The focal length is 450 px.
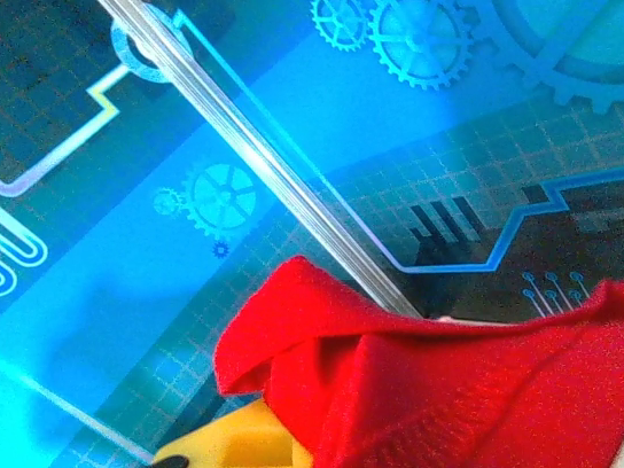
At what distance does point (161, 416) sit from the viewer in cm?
72.7

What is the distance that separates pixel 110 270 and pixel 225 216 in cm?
20.8

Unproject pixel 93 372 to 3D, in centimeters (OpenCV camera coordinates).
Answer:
(-32.7, 20.7, 67.8)

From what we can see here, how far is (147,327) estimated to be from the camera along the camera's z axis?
72.6 cm

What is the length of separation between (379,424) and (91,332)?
27.92 inches

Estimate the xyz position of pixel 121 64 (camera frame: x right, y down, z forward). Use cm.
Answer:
(-30.4, -27.0, 72.5)

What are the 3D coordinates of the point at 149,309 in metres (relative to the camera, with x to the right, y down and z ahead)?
(-0.261, 0.121, 0.729)

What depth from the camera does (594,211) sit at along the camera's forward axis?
1.685 ft

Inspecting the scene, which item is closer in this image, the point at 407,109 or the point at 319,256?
the point at 407,109

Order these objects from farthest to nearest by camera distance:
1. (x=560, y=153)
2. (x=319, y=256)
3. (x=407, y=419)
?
(x=319, y=256), (x=560, y=153), (x=407, y=419)

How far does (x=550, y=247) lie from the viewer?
0.598 metres

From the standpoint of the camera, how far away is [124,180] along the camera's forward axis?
0.720 meters

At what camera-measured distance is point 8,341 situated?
2.045 feet

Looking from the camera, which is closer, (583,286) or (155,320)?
(583,286)

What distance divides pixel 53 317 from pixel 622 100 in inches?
29.52

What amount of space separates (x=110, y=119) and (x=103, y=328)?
324 mm

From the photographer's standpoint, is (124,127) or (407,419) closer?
(407,419)

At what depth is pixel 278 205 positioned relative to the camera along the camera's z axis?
0.861 m

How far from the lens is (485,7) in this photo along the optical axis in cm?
42.2

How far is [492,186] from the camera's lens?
582mm

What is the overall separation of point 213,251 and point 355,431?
74.5cm

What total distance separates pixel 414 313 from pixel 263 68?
1.962ft

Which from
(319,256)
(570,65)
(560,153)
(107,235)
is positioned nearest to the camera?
(570,65)
